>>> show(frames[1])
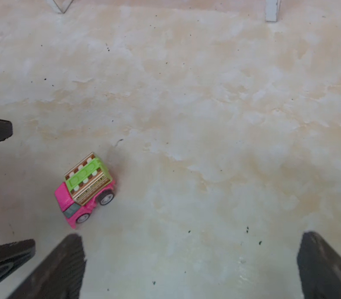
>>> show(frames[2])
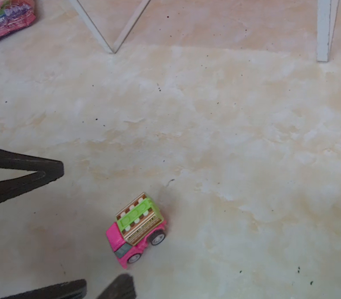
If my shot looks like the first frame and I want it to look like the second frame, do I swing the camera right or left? Left.
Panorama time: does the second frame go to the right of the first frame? No.
